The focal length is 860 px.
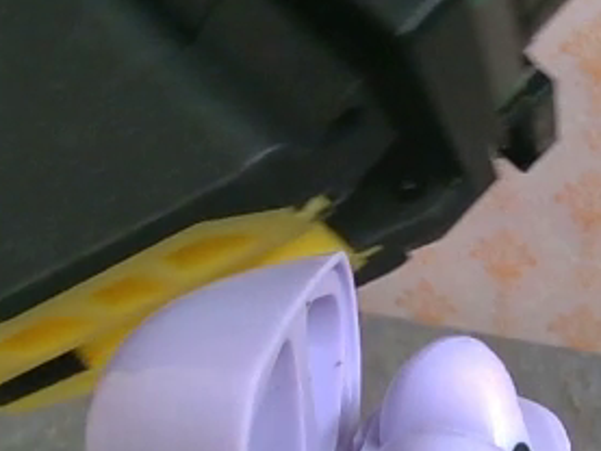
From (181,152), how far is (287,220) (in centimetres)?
1.9

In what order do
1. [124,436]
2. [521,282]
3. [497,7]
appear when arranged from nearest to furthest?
[124,436]
[497,7]
[521,282]

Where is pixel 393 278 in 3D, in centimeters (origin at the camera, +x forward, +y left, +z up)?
(77.1, -8.5, -4.8)

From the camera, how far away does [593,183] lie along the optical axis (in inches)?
25.21

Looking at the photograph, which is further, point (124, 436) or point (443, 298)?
point (443, 298)

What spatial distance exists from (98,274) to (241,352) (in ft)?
0.137

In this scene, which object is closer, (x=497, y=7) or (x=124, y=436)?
(x=124, y=436)

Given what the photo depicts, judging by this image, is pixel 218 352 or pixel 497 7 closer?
pixel 218 352

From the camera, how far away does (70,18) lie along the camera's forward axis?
0.316 ft

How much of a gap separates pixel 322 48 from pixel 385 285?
694mm

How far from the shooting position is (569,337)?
2.336 ft

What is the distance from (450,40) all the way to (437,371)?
0.115ft

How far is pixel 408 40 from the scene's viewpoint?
81 mm

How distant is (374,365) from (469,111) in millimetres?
564

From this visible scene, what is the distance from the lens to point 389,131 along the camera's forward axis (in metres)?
0.104

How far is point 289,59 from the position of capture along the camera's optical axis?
9.3cm

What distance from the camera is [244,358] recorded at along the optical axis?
0.188 feet

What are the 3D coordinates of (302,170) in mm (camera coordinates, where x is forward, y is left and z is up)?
(94, 0, 6)

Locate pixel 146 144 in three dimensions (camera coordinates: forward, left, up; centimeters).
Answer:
(9.1, 1.5, 0.8)

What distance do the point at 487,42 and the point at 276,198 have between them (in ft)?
0.095

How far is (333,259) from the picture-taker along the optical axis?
78 mm

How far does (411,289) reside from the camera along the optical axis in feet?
2.517

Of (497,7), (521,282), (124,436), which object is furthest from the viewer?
(521,282)
